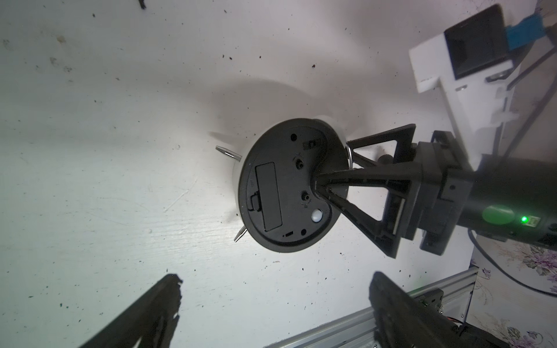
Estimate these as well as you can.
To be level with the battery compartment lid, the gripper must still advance three inches.
